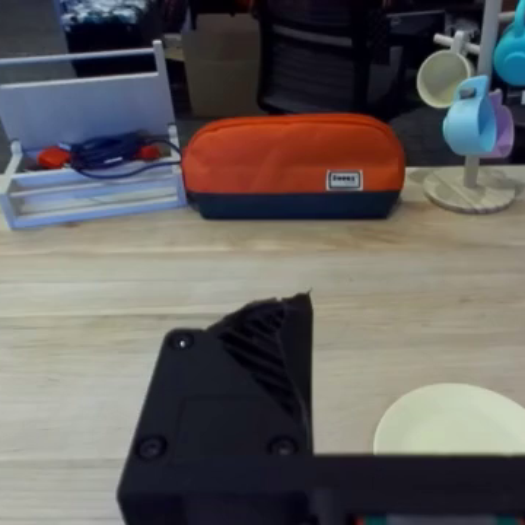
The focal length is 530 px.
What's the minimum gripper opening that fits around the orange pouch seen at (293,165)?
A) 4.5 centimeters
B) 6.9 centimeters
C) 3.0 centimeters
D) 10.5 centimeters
D

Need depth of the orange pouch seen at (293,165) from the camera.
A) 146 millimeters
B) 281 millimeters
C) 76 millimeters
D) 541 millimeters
D

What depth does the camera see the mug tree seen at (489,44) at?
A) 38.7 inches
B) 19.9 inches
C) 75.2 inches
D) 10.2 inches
B

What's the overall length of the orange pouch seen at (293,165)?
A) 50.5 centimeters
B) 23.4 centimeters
B

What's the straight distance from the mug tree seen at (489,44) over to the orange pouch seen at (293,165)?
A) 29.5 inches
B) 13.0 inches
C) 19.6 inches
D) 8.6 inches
D

